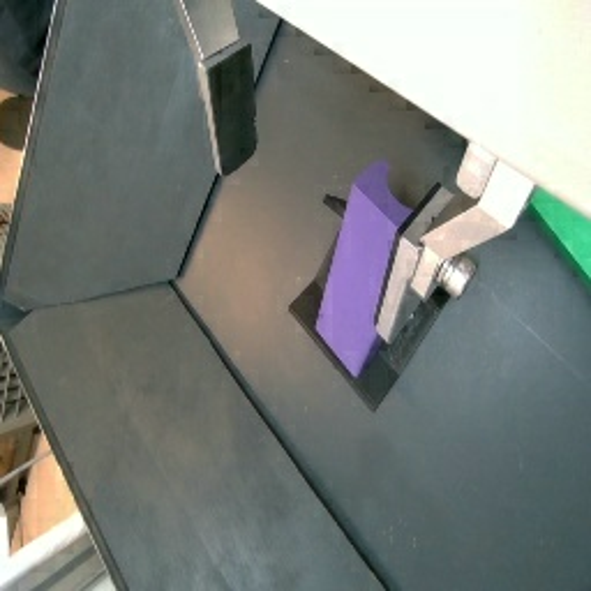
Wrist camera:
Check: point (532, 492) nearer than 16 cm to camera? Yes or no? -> No.
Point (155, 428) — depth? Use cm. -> 44.4 cm.
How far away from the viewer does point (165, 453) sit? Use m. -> 0.434 m.
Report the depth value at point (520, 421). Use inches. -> 12.6 in.
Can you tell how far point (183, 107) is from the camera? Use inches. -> 16.9 in.
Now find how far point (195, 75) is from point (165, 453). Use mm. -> 339 mm.
